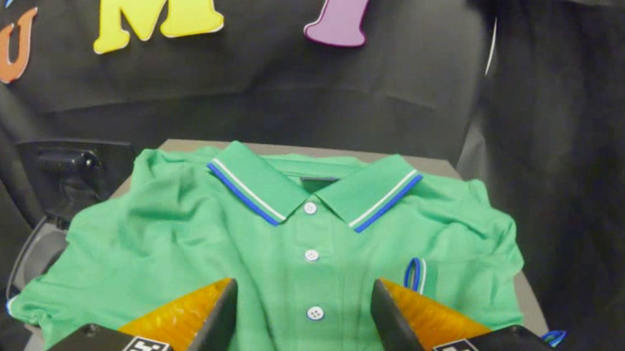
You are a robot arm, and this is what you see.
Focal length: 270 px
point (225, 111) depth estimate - 610 millimeters
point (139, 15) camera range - 399 millimeters
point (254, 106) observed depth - 603 millimeters
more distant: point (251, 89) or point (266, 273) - point (251, 89)
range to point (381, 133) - 580 millimeters
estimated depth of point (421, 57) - 454 millimeters
